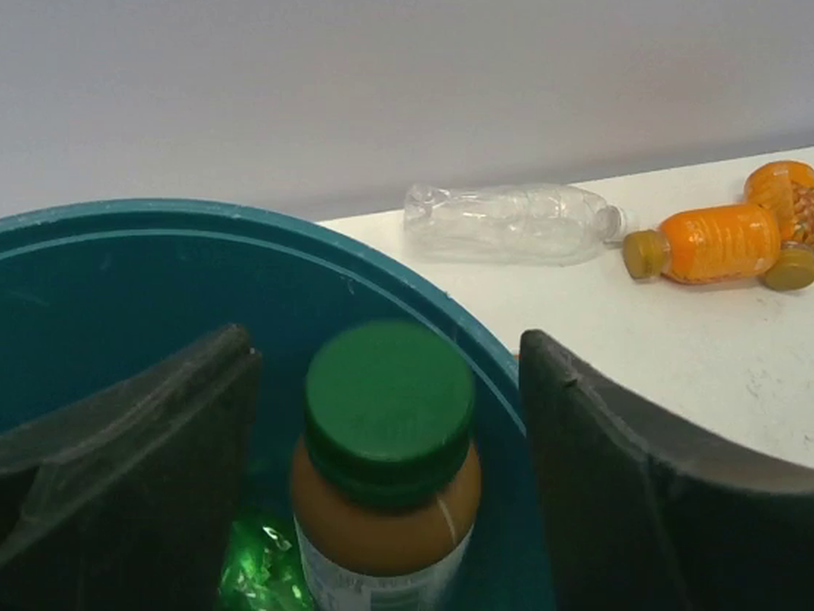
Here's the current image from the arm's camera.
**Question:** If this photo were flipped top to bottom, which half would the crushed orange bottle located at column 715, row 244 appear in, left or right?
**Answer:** right

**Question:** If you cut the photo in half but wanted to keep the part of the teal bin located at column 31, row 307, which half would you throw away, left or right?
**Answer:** right

